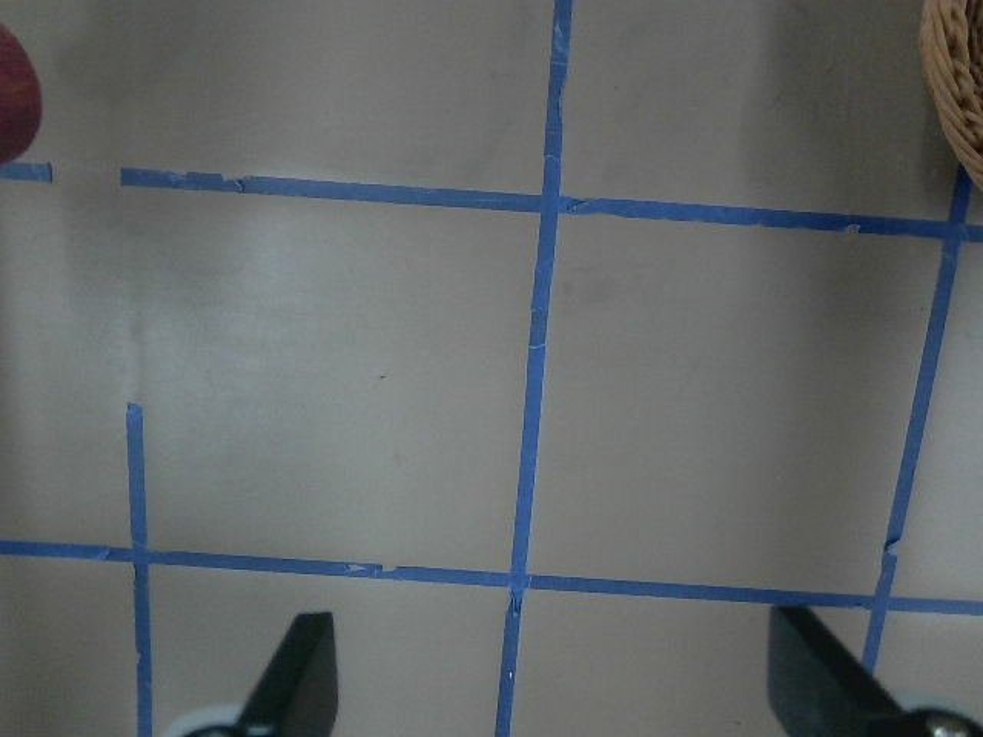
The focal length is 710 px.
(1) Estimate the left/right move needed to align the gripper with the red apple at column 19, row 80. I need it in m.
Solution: Something like 0.222 m left.
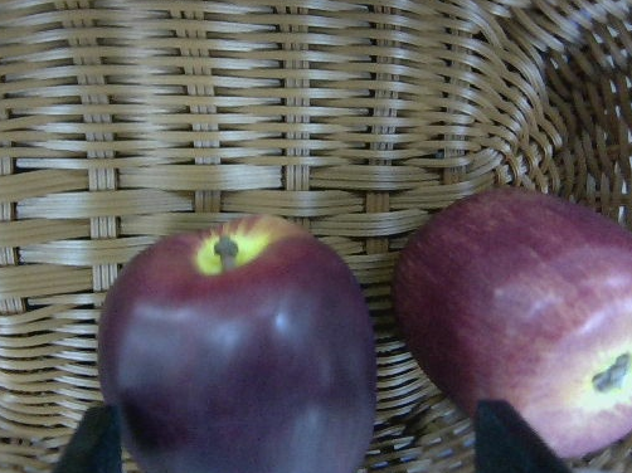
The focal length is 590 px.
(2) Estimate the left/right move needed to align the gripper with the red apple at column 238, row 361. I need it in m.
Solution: Something like 0.015 m left.
